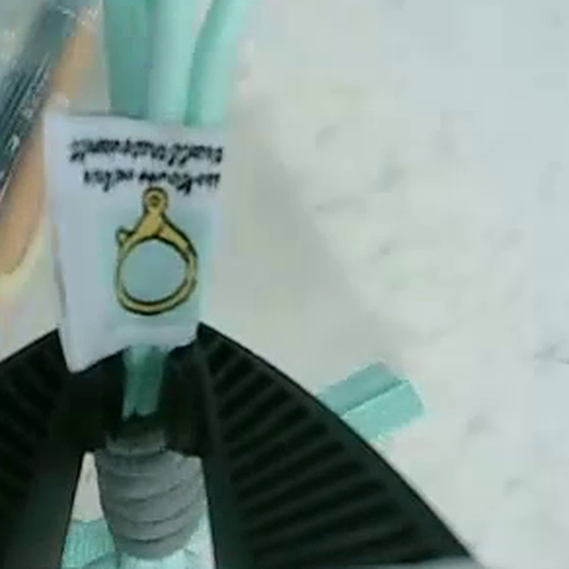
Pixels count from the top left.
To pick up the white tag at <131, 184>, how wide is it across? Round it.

About 0.02 metres.

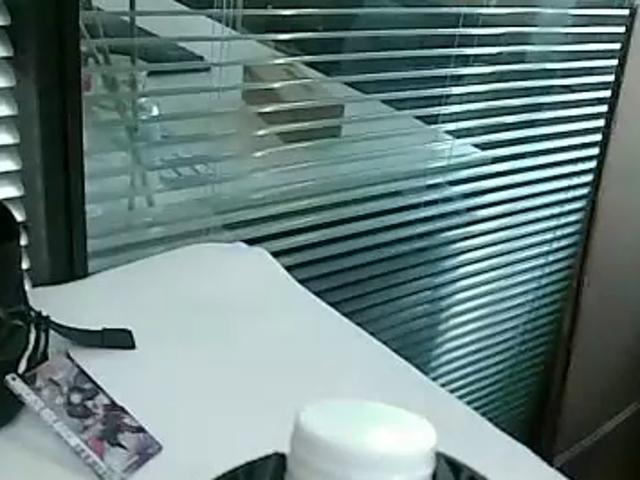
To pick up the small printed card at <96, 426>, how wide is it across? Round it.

About 0.04 metres.

